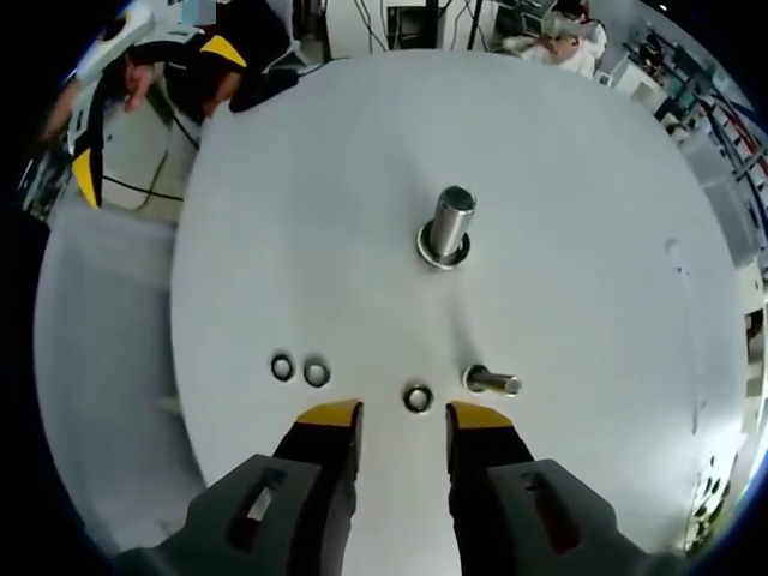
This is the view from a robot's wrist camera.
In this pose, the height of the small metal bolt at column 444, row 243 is 6.7 centimeters.
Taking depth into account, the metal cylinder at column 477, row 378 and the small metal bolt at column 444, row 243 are 8.2 centimeters apart.
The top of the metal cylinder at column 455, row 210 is 6.7 centimeters above the table.
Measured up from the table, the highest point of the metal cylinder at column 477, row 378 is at 6.1 centimeters.
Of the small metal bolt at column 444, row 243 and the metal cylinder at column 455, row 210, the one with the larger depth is the small metal bolt.
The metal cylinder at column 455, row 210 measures 1.8 centimeters across.
